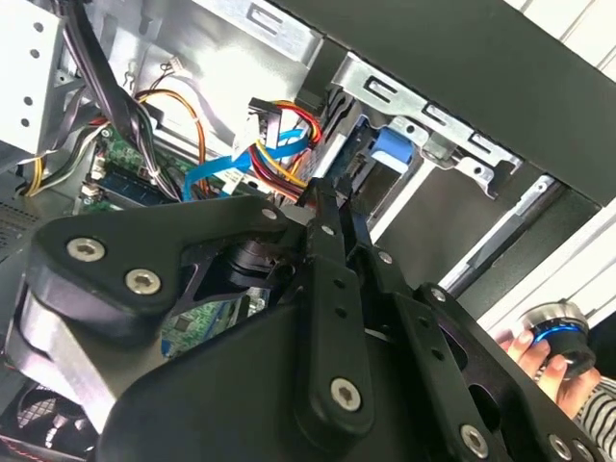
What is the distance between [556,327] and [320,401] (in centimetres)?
42.8

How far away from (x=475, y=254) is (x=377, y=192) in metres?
0.054

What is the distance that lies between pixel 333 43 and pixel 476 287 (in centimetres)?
12.5

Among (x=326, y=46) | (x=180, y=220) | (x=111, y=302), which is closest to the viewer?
(x=111, y=302)

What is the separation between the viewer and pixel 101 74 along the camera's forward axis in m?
0.180

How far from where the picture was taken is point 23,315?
7.0 centimetres

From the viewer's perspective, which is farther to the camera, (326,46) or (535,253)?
(535,253)

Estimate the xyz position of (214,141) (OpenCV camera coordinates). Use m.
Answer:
(-0.078, -0.075, 0.325)

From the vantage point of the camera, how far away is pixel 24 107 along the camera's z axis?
0.155 m

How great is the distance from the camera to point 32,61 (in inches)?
5.74

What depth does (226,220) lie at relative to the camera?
0.325 ft

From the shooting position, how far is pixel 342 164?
17.9cm

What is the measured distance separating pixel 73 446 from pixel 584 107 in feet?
1.367

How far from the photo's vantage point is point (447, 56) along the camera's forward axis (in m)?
0.127

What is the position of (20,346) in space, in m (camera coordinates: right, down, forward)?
(-0.057, 0.023, 0.075)

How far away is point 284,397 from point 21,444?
0.358m

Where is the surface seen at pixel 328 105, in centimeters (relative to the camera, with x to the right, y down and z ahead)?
(1.4, -7.7, 23.8)

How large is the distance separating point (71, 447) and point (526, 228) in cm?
37.8

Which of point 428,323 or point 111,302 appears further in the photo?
point 428,323

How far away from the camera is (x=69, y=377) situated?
0.067 m

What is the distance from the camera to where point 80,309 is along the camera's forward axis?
6.4cm

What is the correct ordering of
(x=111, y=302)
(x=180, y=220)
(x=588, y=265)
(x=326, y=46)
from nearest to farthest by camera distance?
(x=111, y=302) < (x=180, y=220) < (x=326, y=46) < (x=588, y=265)
